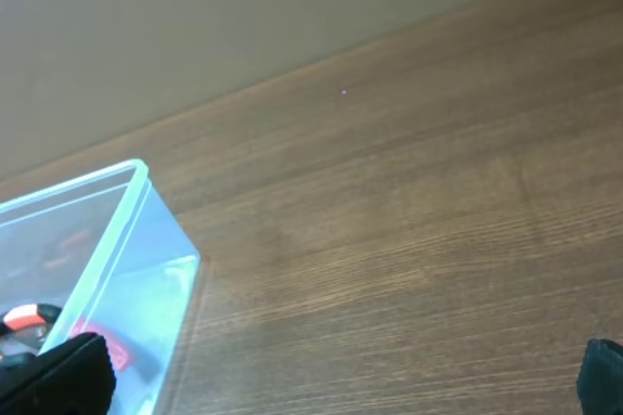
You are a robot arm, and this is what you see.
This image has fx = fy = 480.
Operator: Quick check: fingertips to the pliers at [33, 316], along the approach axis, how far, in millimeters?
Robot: 249 mm
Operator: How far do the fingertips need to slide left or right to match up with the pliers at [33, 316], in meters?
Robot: Left 0.27 m
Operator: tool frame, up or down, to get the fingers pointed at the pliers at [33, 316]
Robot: Down
